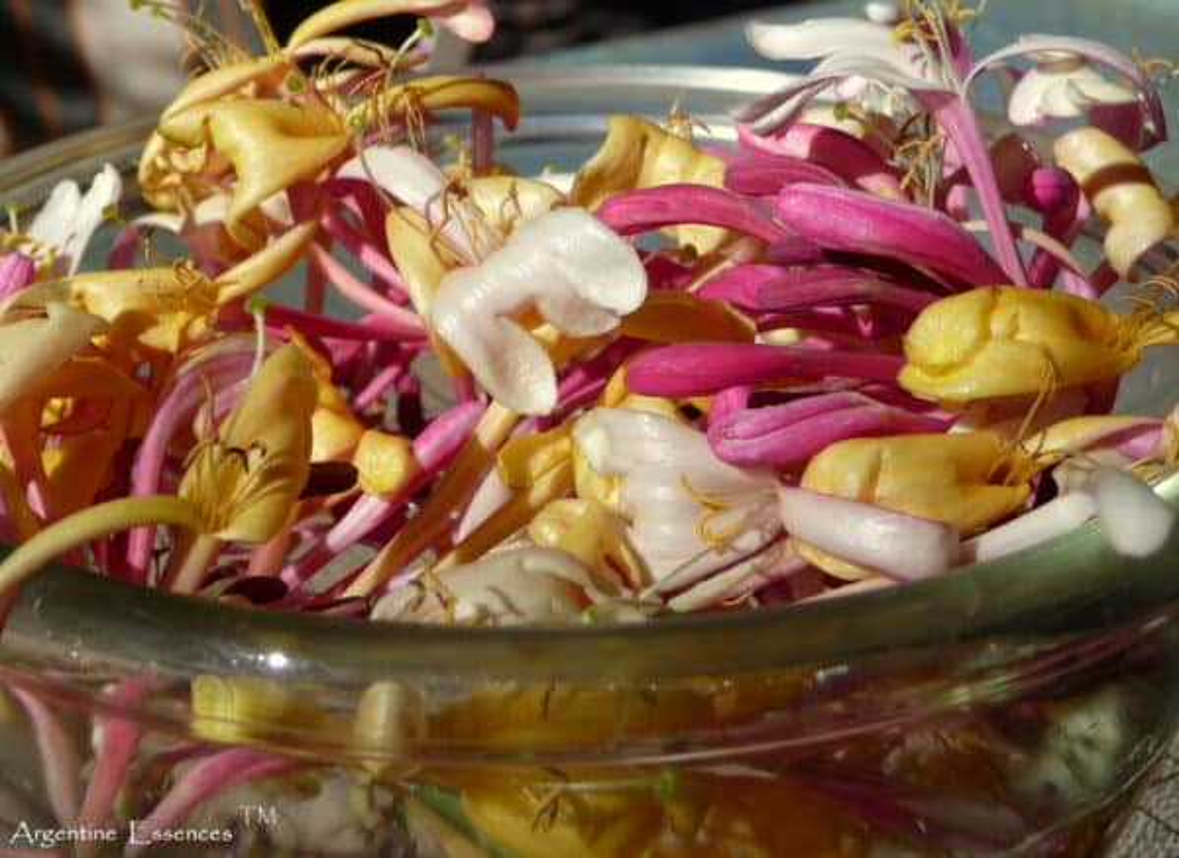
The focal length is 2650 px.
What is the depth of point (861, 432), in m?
0.23
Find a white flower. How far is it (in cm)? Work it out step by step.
Location: (498, 591)
Edge pixels: (374, 607), (592, 580)
Apparent span = sqrt((592 - 374)^2 + (607 - 580)^2) = 220 px
True span: about 1.8 cm
Distance = focal length * true span / apparent span = 2650 * 1.8 / 220 = 21.7 cm
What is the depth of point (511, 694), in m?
0.20
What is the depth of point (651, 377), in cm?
23.2
